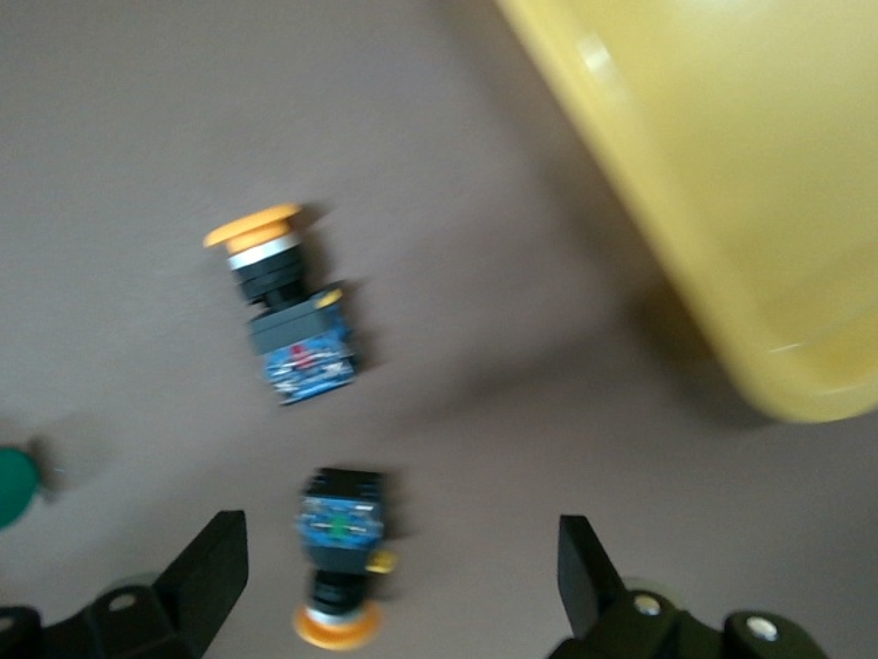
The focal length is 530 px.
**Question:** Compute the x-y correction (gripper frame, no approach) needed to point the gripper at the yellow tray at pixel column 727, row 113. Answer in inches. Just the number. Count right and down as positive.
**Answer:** [5.1, -5.6]

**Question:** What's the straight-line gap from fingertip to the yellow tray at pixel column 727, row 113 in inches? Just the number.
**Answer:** 8.1

